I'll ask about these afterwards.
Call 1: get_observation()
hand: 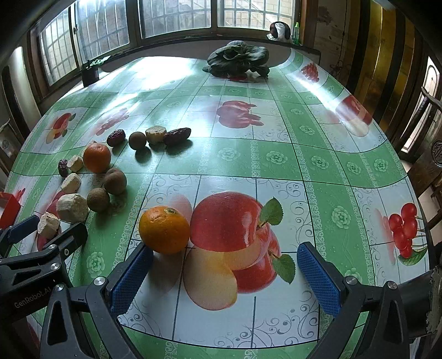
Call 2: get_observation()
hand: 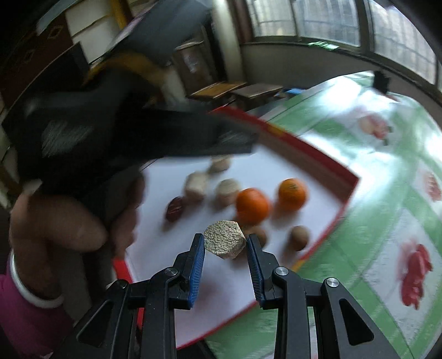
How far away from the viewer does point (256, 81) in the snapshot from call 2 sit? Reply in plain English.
Point (256, 81) in the snapshot from call 2 sits 155.3 cm from the camera.
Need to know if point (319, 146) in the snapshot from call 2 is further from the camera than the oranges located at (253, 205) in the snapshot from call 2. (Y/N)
Y
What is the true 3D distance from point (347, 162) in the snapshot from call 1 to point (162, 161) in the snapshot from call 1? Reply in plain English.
The 3D distance between point (347, 162) in the snapshot from call 1 and point (162, 161) in the snapshot from call 1 comes to 21.8 cm.
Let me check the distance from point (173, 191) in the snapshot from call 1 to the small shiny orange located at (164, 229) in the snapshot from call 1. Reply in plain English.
Taking depth into account, point (173, 191) in the snapshot from call 1 and the small shiny orange located at (164, 229) in the snapshot from call 1 are 5.5 cm apart.
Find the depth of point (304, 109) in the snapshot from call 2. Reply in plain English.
The range from the camera to point (304, 109) in the snapshot from call 2 is 26.8 cm.
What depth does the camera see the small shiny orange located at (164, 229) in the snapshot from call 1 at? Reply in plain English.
The small shiny orange located at (164, 229) in the snapshot from call 1 lies at roughly 9.5 cm from the camera.
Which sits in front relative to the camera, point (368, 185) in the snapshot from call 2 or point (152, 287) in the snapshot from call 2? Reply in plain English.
Comparing point (368, 185) in the snapshot from call 2 with point (152, 287) in the snapshot from call 2, the nearer to the camera is point (152, 287) in the snapshot from call 2.
